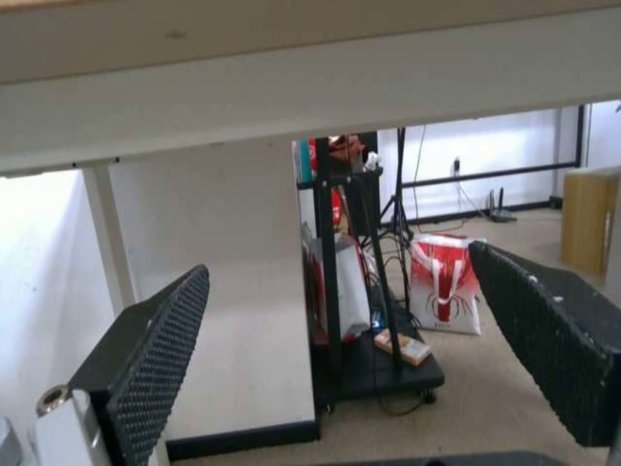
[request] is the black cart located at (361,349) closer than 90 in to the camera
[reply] Yes.
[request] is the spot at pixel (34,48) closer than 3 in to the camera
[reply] No.
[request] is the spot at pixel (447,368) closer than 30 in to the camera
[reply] No.
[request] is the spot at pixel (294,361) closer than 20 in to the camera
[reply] No.
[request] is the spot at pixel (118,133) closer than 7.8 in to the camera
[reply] No.
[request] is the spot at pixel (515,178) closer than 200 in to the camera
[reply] Yes.
